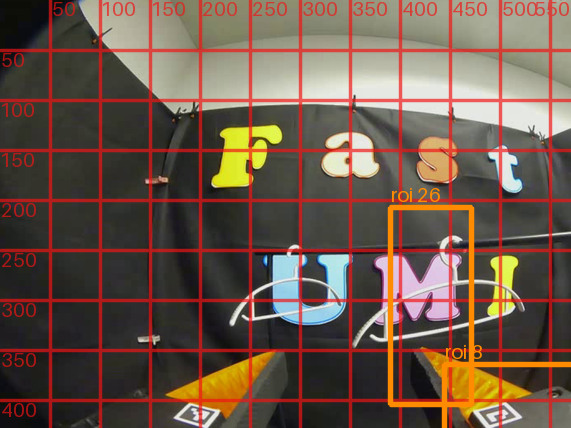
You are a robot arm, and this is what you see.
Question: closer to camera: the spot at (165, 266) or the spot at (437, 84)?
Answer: spot at (165, 266)

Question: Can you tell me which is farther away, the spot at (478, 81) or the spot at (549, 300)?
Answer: spot at (478, 81)

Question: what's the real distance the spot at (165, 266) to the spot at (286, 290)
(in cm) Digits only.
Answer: 51.7

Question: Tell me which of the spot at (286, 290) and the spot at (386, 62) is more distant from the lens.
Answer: spot at (386, 62)

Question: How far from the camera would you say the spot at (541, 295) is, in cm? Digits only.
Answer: 72.9

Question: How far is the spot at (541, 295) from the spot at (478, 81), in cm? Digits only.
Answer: 188.0

